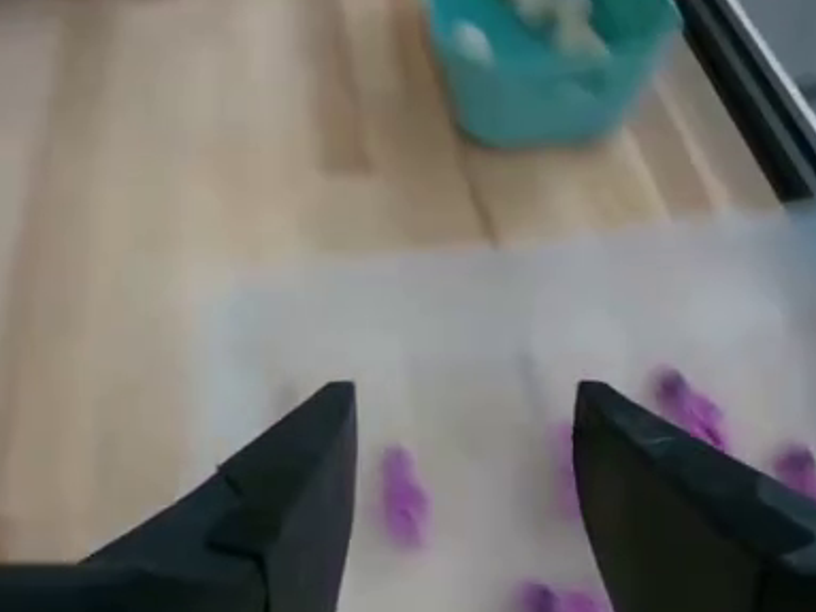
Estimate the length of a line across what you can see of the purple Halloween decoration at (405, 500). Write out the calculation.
True size ≈ 3.5 cm
Endpoints: (405, 448), (405, 546)
Size in pixels = 546 - 448 = 98 px
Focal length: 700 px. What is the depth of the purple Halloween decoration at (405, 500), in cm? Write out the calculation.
Distance = focal length * true size / size in pixels = 700 * 3.5 / 98 = 25.0 cm
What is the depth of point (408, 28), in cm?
39.7
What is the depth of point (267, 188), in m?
0.335
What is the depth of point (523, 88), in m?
0.304
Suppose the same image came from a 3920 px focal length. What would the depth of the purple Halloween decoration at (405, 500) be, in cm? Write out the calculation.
Distance = focal length * true size / size in pixels = 3920 * 3.5 / 98 = 140.0 cm
